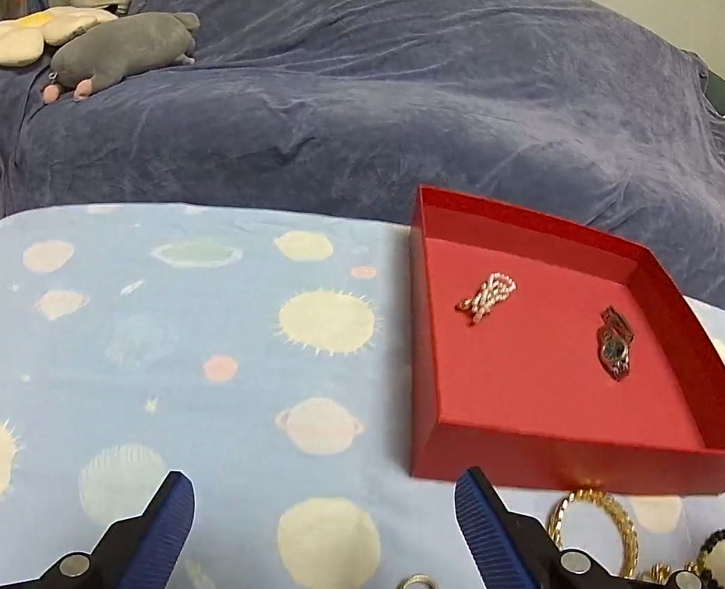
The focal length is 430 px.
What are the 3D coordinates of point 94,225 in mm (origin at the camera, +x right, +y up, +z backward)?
(-243, 73, -339)

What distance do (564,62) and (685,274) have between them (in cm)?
68.9

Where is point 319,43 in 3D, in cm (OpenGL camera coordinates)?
(-10.1, 70.9, -104.8)

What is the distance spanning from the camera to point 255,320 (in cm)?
26.7

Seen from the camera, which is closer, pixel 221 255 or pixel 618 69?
pixel 221 255

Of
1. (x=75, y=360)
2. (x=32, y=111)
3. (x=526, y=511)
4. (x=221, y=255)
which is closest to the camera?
(x=526, y=511)

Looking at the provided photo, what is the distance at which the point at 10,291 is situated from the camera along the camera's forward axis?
243mm

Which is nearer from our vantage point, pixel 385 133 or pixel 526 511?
pixel 526 511

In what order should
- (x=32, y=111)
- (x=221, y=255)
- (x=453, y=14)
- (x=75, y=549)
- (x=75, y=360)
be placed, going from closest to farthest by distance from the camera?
(x=75, y=549) → (x=75, y=360) → (x=221, y=255) → (x=32, y=111) → (x=453, y=14)

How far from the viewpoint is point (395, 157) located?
2.589 ft

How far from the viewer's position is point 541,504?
18.8 cm

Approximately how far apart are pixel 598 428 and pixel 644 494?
0.178 ft

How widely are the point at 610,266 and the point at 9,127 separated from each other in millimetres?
1209

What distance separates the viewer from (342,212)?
2.729ft

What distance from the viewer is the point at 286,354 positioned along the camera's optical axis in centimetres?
24.7

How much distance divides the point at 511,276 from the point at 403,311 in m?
0.119

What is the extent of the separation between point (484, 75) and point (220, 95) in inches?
27.11

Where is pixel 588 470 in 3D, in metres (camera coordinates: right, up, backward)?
(0.115, -0.082, -0.180)

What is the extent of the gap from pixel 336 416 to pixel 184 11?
4.704ft

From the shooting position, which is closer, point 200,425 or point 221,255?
point 200,425

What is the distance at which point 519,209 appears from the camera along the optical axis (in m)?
0.357

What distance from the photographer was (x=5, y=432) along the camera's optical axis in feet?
0.545

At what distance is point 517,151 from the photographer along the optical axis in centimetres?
78.5
